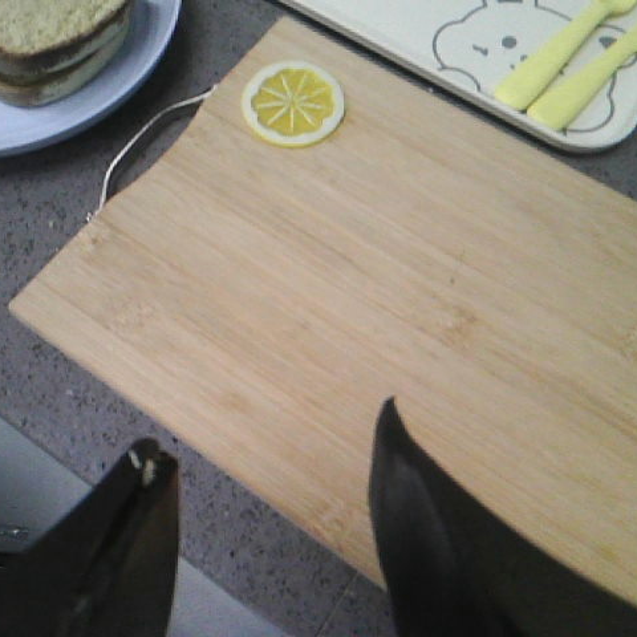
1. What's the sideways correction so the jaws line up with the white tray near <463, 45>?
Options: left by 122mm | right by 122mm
right by 122mm
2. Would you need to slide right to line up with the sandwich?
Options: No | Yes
No
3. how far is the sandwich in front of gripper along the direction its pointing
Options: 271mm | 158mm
271mm
